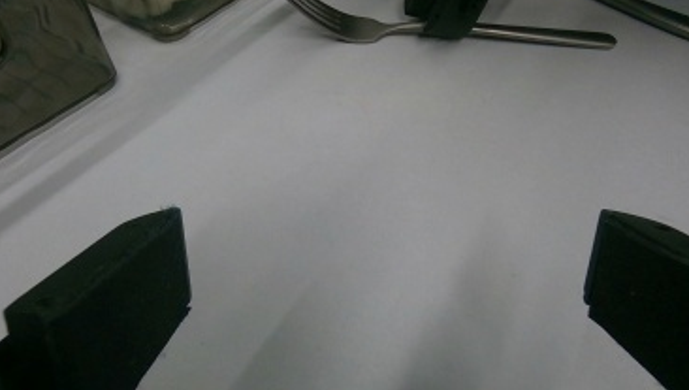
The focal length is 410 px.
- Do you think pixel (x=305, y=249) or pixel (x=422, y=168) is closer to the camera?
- Pixel (x=305, y=249).
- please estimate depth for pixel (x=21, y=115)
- 158 millimetres.
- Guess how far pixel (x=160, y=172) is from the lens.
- 161 millimetres.
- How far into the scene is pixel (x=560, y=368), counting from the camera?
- 128 millimetres.
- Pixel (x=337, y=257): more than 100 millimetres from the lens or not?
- Yes.
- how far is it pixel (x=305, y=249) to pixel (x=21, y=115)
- 122 millimetres.
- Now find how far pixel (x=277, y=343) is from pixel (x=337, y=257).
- 35 millimetres.
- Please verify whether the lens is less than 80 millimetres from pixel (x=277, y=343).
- No.
